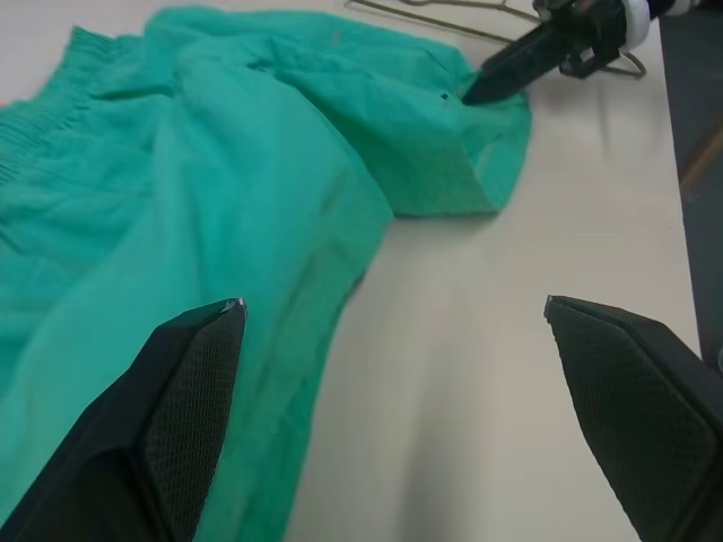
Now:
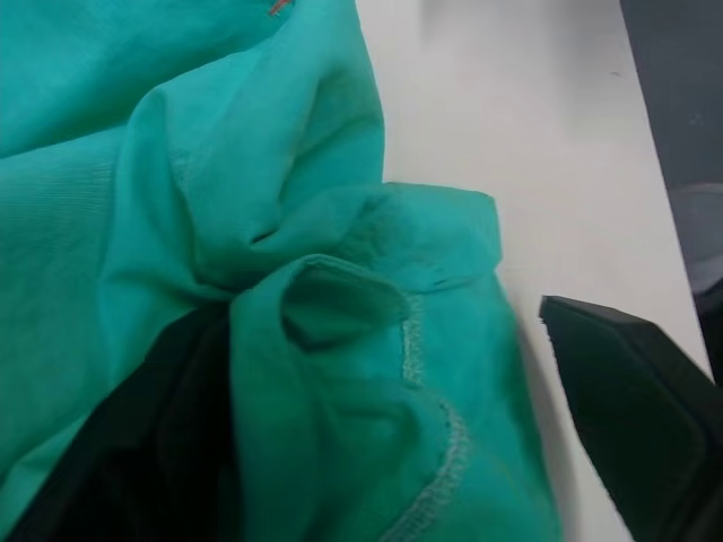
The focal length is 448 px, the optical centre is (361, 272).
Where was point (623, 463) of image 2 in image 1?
on the gripper
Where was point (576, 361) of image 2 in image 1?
on the gripper
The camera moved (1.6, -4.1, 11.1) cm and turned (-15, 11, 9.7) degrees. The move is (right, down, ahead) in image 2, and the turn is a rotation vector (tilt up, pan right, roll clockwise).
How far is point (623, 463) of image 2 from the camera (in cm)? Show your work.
Same point in image 1: it moves with the camera, so can't triangulate
Depth ≈ 7.3 cm
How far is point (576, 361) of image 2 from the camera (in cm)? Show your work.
Same point in image 1: it moves with the camera, so can't triangulate
Depth ≈ 8.6 cm
